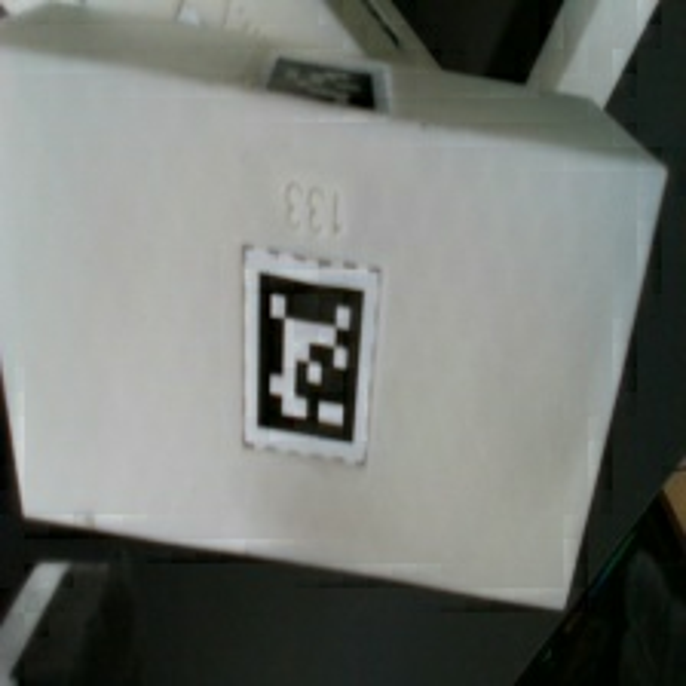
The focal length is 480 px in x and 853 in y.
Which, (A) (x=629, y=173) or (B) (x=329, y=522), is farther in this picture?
(B) (x=329, y=522)

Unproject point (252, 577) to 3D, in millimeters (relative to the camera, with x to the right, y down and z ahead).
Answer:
(-64, 91, 325)

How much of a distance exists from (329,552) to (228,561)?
23.6 cm

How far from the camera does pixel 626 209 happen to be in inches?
3.33

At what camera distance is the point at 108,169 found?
8.4 cm

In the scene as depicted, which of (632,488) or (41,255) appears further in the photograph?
(632,488)

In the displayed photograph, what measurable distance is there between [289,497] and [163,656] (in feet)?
0.95

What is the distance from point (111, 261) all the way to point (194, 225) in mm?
16

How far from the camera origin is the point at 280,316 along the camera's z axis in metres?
0.09

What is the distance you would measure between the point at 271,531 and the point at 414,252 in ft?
0.15

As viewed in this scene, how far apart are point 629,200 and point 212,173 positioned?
0.07 meters

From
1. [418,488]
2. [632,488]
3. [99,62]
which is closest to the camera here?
[99,62]

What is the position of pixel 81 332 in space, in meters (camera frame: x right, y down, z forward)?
(-0.051, -0.001, 0.093)

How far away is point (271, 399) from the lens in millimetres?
96

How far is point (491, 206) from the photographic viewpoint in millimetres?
85

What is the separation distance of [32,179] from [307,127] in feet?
0.16

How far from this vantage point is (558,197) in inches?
3.32

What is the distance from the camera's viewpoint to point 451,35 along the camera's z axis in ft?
0.77

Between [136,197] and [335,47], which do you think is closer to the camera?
[136,197]

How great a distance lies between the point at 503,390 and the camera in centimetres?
9.5

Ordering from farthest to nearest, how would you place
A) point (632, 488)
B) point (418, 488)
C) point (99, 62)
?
point (632, 488), point (418, 488), point (99, 62)

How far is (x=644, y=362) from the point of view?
0.28 meters

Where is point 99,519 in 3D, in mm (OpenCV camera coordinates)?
(-53, 22, 104)
